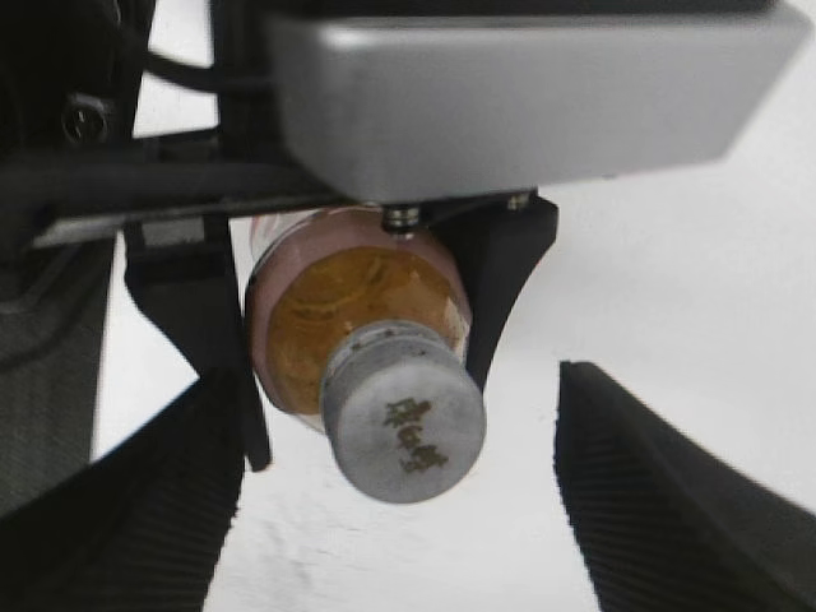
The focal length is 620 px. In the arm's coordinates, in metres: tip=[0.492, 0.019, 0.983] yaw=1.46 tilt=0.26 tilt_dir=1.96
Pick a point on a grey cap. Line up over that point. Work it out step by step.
Grey cap: at (400, 402)
Spot straight below the gripper: (405, 413)
Gap right in the picture ≈ -0.003 m
Gap up in the picture ≈ 0.007 m
Picture right, in the arm's axes = (cos(yaw), sin(yaw)) = (cos(1.46), sin(1.46)) = (0.111, 0.994)
Picture up, in the arm's axes = (-sin(yaw), cos(yaw)) = (-0.994, 0.111)
Move = gap right × picture right + gap up × picture up = -0.003 × (0.111, 0.994) + 0.007 × (-0.994, 0.111) = (-0.007, -0.002) m
Goal = tip + move = (0.492, 0.019) + (-0.007, -0.002) = (0.485, 0.017) m
Distance to move = √((-0.007)² + (-0.002)²) = 0.007 m
Already lined up (within 0.02 m)? 0.007 < 0.02, so yes
